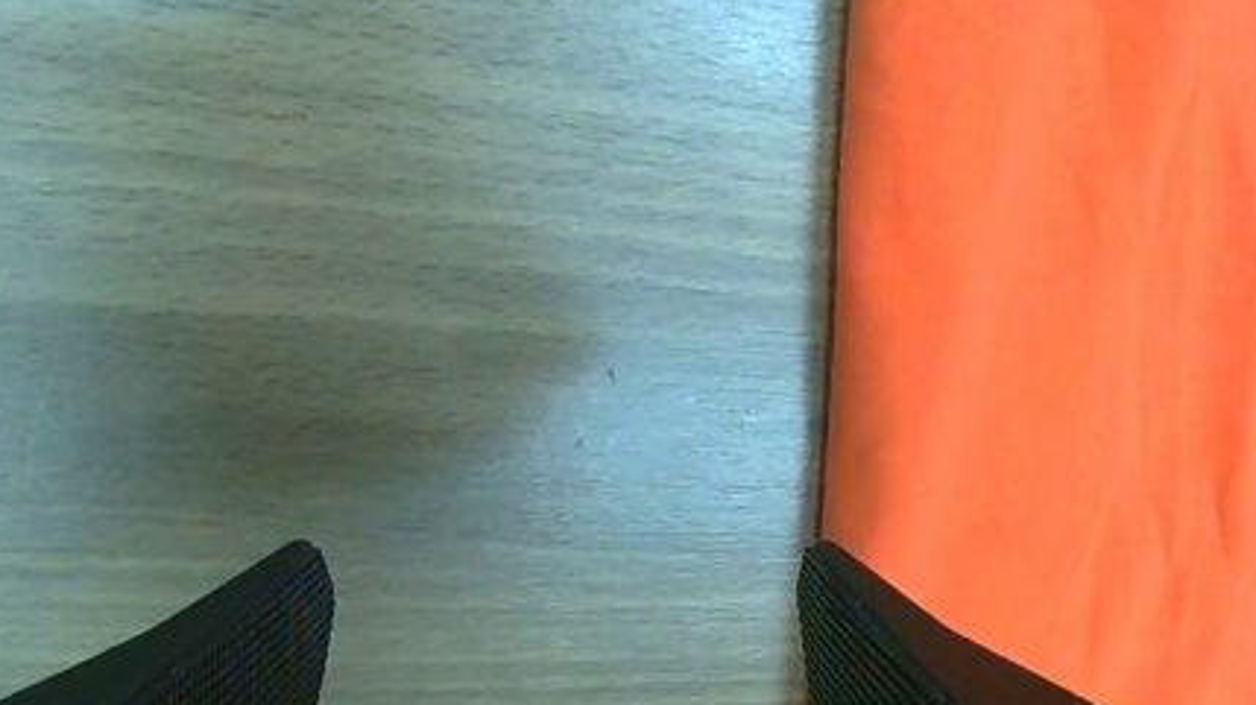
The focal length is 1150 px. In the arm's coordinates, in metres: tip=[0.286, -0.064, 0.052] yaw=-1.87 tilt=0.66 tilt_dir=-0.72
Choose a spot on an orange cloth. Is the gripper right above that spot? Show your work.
Orange cloth: at (1187, 305)
Going straight down, the gripper lands at: (489, 449)
Error right in the image ≈ 0.137 m
Error up in the image ≈ 0.016 m
Image right, in the arm's axes = (cos(yaw), sin(yaw)) = (cos(-1.87), sin(-1.87)) = (-0.295, -0.956)
Image up, in the arm's axes = (-sin(yaw), cos(yaw)) = (0.956, -0.295)
Move = error right × image right + error up × image up = 0.137 × (-0.295, -0.956) + 0.016 × (0.956, -0.295) = (-0.025, -0.136) m
Goal = tip + move = (0.286, -0.064) + (-0.025, -0.136) = (0.261, -0.200) m
Distance to move = √((-0.025)² + (-0.136)²) = 0.138 m
Lined up (within 0.02 m)? 0.138 ≥ 0.02, so no
